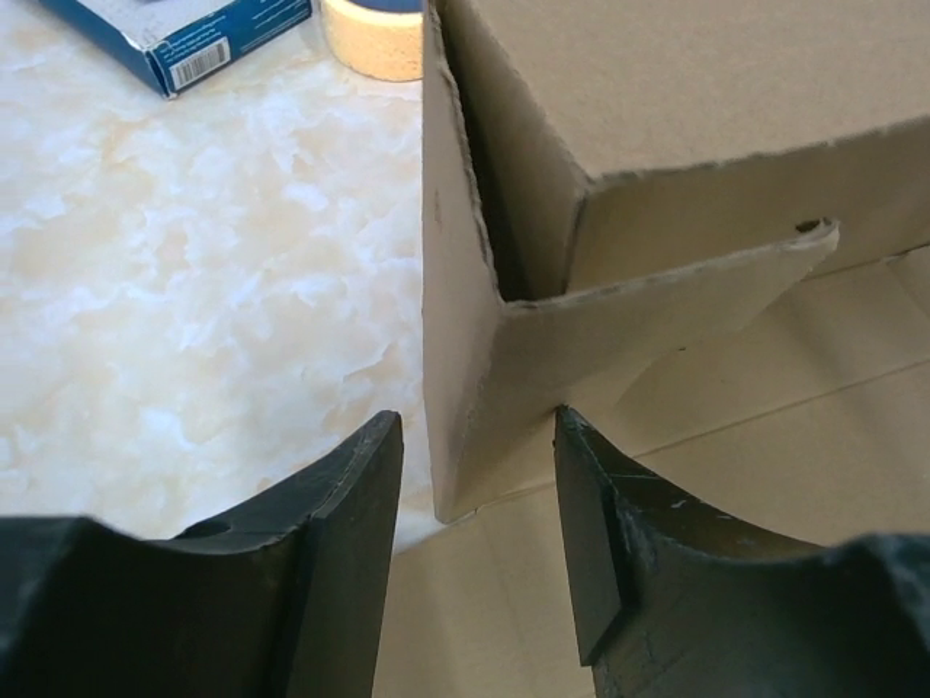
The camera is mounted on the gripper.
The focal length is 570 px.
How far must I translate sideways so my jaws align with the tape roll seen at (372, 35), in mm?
Left 60 mm
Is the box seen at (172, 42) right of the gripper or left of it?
Left
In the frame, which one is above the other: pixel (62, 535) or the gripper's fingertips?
The gripper's fingertips
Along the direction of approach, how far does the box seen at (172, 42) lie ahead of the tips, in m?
Around 0.236 m
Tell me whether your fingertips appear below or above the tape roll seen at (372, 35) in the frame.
Below
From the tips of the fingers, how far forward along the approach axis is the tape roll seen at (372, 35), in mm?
Around 259 mm
